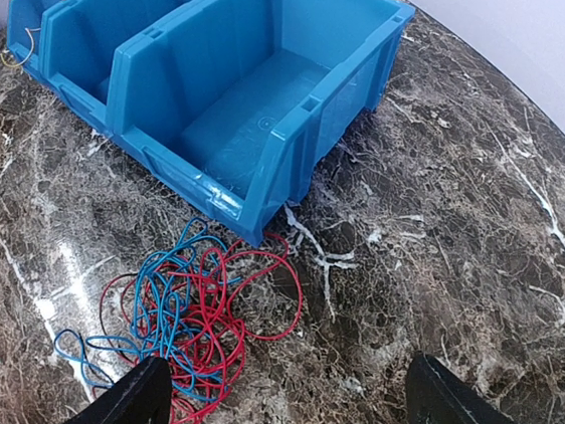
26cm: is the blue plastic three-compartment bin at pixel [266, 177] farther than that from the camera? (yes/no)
no
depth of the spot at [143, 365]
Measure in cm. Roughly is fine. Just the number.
9
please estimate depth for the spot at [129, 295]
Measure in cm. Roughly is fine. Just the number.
25
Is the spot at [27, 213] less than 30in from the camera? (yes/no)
yes
